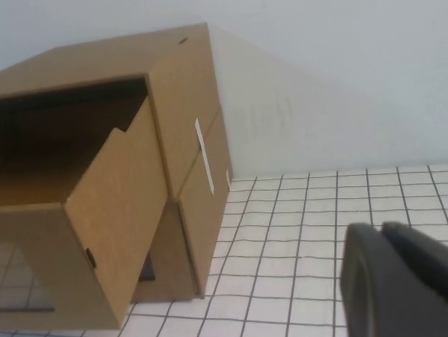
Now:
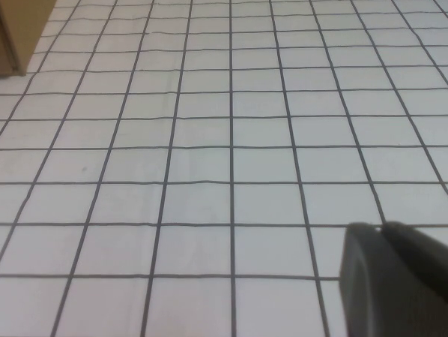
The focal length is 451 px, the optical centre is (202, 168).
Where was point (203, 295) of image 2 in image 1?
out of view
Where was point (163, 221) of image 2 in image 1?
out of view
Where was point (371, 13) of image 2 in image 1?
out of view
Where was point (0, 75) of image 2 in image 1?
[185, 298]
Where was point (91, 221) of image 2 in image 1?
out of view
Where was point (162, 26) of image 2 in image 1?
[312, 249]
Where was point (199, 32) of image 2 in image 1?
hidden
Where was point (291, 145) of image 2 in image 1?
out of view
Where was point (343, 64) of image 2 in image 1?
out of view
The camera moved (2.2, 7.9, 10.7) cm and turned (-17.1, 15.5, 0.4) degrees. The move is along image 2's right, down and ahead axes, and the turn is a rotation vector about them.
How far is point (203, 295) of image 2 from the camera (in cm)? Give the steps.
Match in image 1: out of view, so can't triangulate
Depth ≈ 25.0 cm
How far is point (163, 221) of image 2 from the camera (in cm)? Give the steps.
Match in image 1: out of view, so can't triangulate
Depth ≈ 29.0 cm
